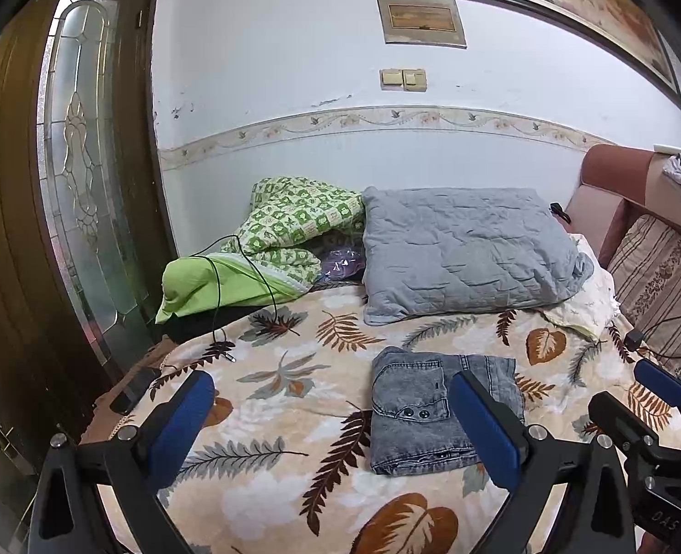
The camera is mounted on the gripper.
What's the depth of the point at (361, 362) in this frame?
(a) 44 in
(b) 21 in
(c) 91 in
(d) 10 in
(b) 21 in
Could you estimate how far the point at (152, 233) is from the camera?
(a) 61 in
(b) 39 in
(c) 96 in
(b) 39 in
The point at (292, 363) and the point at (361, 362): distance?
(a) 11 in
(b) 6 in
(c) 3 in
(b) 6 in
